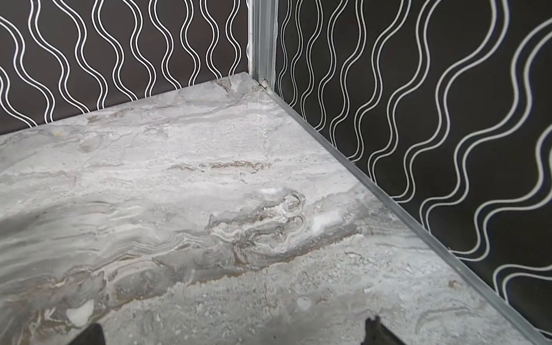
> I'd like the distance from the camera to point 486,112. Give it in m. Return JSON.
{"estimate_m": 0.243}
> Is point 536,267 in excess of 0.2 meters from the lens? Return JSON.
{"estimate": true}
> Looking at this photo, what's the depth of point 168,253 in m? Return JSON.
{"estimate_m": 0.224}
